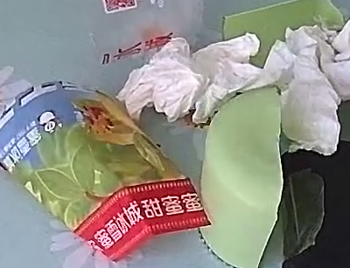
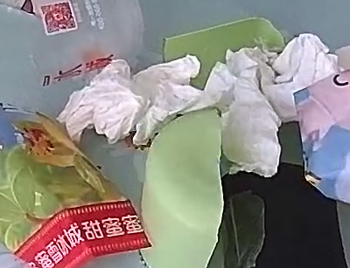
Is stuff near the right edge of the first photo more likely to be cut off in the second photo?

no

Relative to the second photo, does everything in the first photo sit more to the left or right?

right

